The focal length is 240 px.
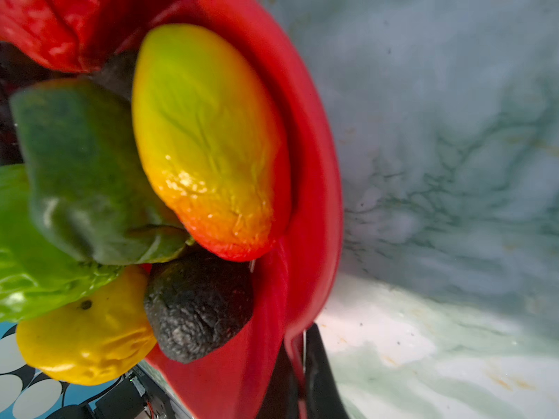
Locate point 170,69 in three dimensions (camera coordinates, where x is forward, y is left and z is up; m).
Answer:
(0.062, 0.028, 0.034)

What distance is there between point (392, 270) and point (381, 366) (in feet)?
0.177

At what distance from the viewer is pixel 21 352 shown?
133 millimetres

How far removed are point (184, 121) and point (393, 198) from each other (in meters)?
0.076

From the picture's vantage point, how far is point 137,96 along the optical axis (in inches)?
2.60

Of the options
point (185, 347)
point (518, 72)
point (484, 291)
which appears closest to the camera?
point (518, 72)

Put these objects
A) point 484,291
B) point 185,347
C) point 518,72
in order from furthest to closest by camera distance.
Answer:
point 185,347 → point 484,291 → point 518,72

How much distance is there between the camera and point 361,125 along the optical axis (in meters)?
0.087

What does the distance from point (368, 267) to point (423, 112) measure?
0.063 meters

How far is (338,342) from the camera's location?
13.0 cm

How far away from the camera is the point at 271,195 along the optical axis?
2.89 inches

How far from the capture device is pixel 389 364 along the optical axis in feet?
0.372

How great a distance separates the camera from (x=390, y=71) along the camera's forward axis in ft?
0.249

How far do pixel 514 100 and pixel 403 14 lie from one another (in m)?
0.041

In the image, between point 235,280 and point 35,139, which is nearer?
point 35,139

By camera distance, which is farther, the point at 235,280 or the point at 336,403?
the point at 235,280

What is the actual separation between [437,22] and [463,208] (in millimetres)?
56

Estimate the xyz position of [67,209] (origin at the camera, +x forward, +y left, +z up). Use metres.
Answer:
(0.077, 0.064, 0.000)

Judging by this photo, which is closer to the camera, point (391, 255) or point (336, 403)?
point (336, 403)

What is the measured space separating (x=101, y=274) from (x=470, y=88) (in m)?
0.157

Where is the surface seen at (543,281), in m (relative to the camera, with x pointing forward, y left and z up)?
(0.068, -0.083, -0.022)

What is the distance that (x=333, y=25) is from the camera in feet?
0.270

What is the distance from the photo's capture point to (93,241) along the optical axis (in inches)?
3.26
